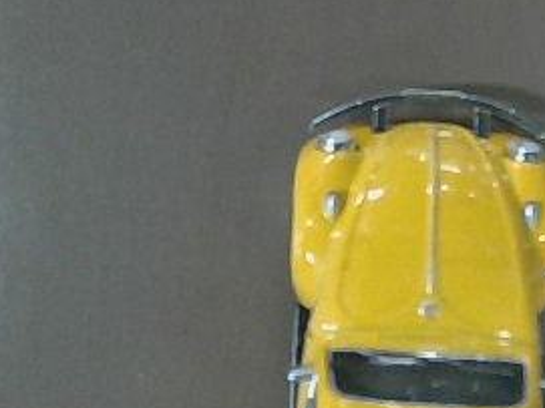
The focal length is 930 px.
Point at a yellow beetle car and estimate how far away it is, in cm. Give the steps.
Position in the image: (431, 191)
Edges: (290, 375), (541, 379)
Size in pixels = sqrt((541 - 290)^2 + (379 - 375)^2) = 251 px
Physical size: about 4.0 cm
Distance = focal length * physical size / size in pixels = 930 * 4.0 / 251 = 14.8 cm
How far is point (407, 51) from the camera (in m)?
0.18
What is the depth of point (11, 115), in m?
0.18
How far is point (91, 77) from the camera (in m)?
0.18
